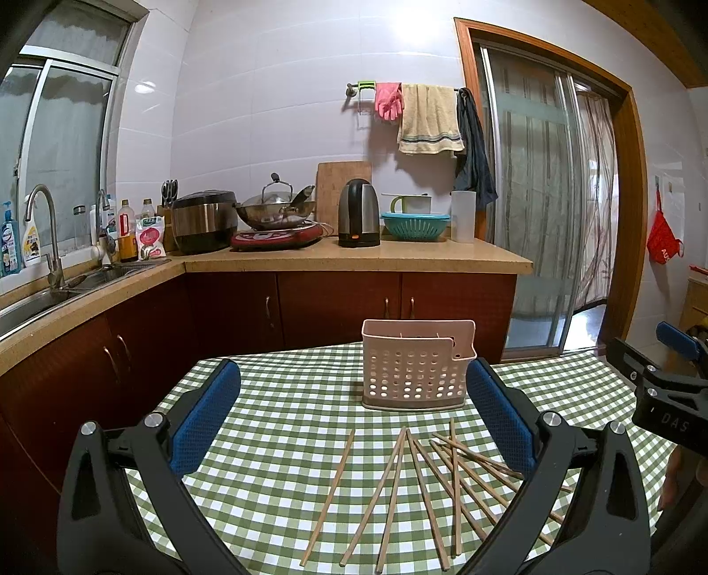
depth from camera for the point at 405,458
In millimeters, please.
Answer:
330 mm
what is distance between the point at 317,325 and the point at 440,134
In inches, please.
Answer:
38.0 in
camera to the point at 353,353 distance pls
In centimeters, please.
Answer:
64.8 cm
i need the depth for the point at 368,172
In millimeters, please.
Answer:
1199 mm
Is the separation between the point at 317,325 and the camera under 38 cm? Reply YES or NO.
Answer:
NO
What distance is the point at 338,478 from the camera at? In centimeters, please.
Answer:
29.7 cm
